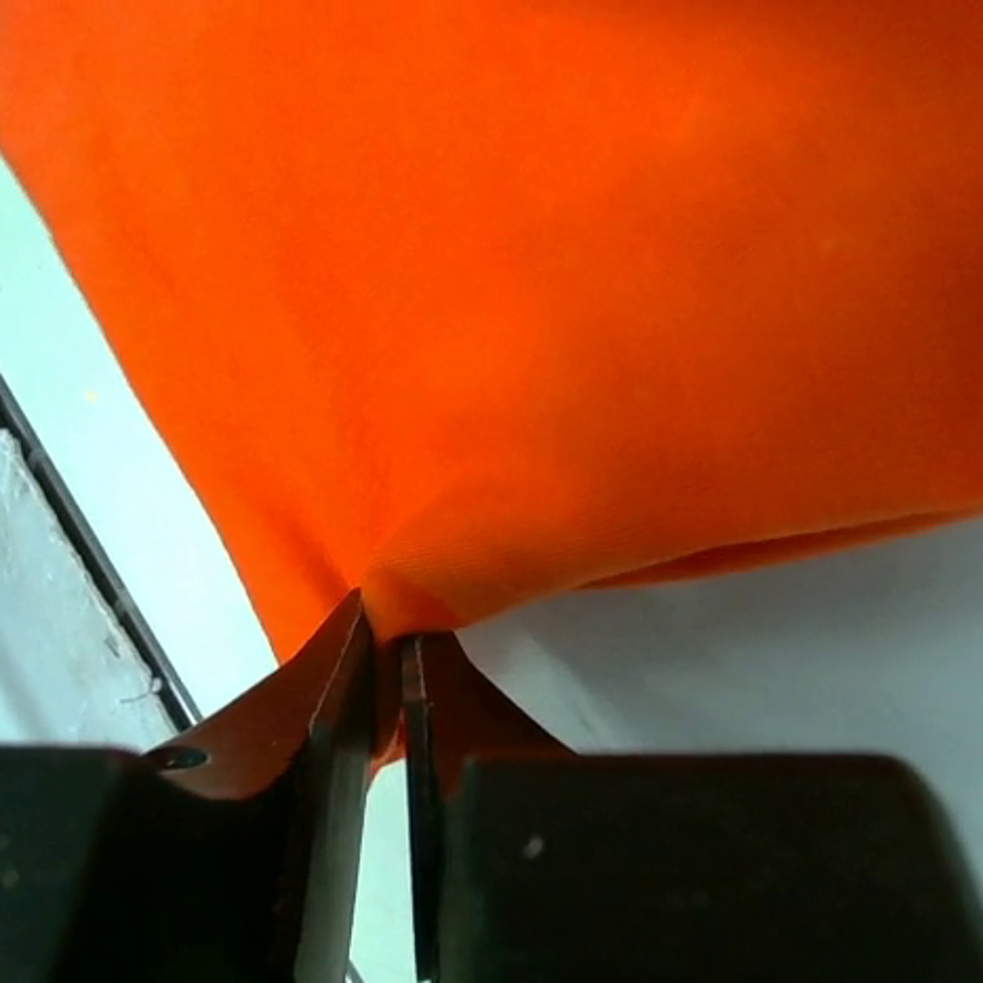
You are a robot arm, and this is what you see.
From the fingertips, how far forward (along the gripper axis) is the fabric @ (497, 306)? (in centimetres) Round it.
Answer: ~1 cm.
Does the direction the gripper faces take it within 4 cm of the fabric? Answer yes or no.
Answer: No.
